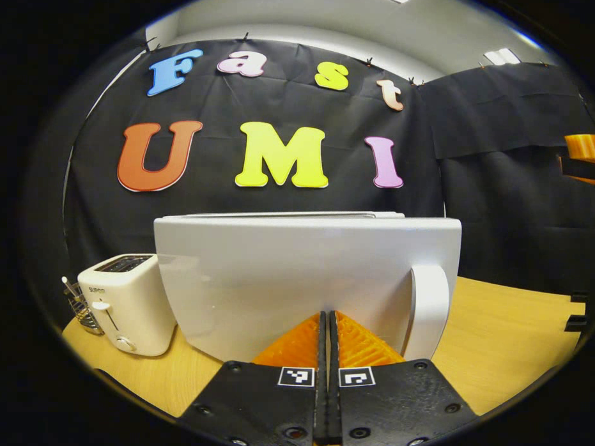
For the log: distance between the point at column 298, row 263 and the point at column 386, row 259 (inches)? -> 2.4 inches.
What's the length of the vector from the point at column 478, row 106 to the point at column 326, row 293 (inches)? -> 55.1 inches.
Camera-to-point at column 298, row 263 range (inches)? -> 5.6 inches.
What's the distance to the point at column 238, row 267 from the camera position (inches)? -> 6.1 inches.
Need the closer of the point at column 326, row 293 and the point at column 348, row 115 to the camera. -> The point at column 326, row 293.
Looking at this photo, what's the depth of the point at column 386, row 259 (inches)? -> 5.0 inches.
